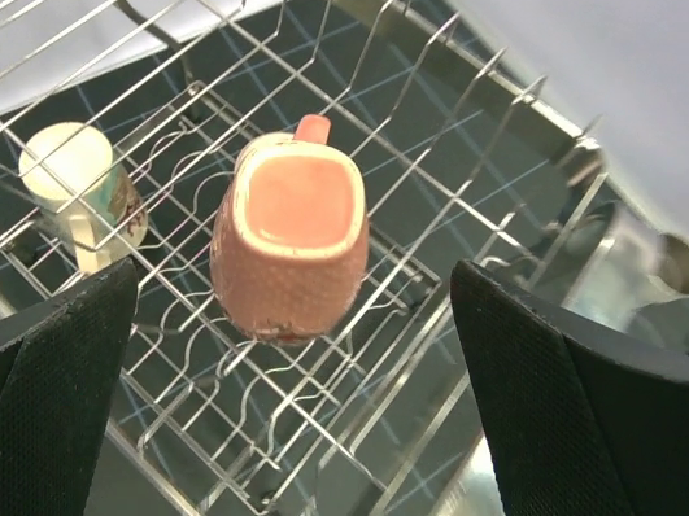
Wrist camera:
Between the cream mug at pixel (74, 153) and the brownish-pink handled ceramic mug at pixel (291, 224), which would min() with key set to pixel x return, the cream mug at pixel (74, 153) or the brownish-pink handled ceramic mug at pixel (291, 224)? Return JSON.
Answer: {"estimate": "the cream mug"}
Imagine a barrier running down the right edge of the frame. Which would be nearer to it sideways, the brownish-pink handled ceramic mug at pixel (291, 224) or the cream mug at pixel (74, 153)? Return JSON.
Answer: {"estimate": "the brownish-pink handled ceramic mug"}
Suppose someone stood far beyond both objects, looking straight back toward the camera. Which would be farther from them, the brownish-pink handled ceramic mug at pixel (291, 224) or the cream mug at pixel (74, 153)? Return JSON.
Answer: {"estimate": "the brownish-pink handled ceramic mug"}
